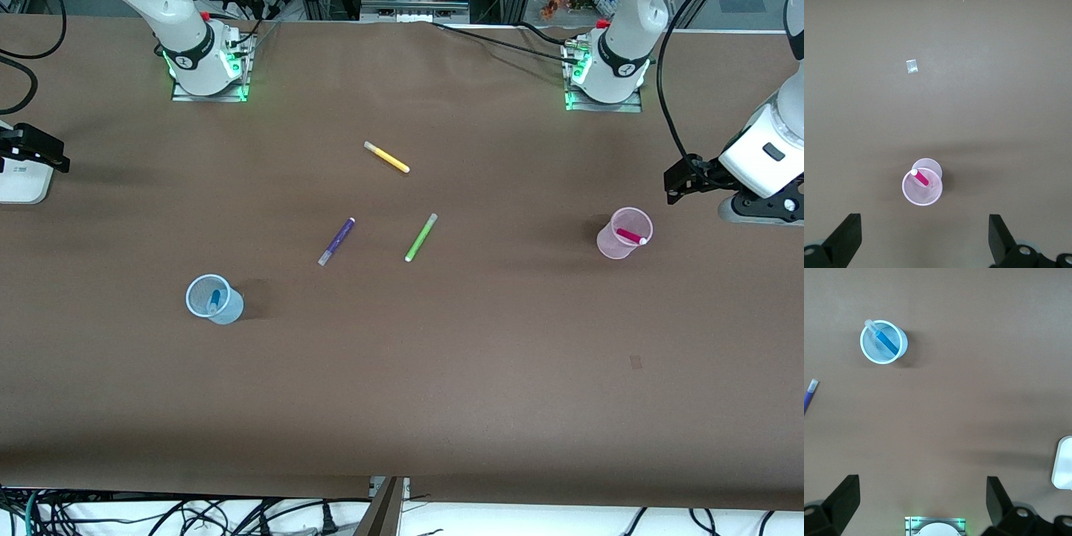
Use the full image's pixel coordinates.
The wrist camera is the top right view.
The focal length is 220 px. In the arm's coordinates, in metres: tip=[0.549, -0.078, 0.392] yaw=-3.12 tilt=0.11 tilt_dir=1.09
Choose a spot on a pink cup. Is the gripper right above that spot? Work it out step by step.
Pink cup: pixel (922, 186)
Spot straight below the gripper: (944, 131)
Gap right in the image ≈ -0.059 m
Gap up in the image ≈ -0.144 m
Image right, in the arm's axes = (cos(yaw), sin(yaw)) = (cos(-3.12), sin(-3.12)) = (-1.000, -0.022)
Image up, in the arm's axes = (-sin(yaw), cos(yaw)) = (0.022, -1.000)
Move = gap right · image right + gap up · image up = -0.059 · (-1.000, -0.022) + (-0.144) · (0.022, -1.000) = (0.056, 0.145) m
New position = tip + move = (0.549, -0.078) + (0.056, 0.145) = (0.605, 0.067) m
Length of the move = √(0.056² + 0.145²) = 0.155 m
Lined up (within 0.02 m)? 0.155 ≥ 0.02, so no
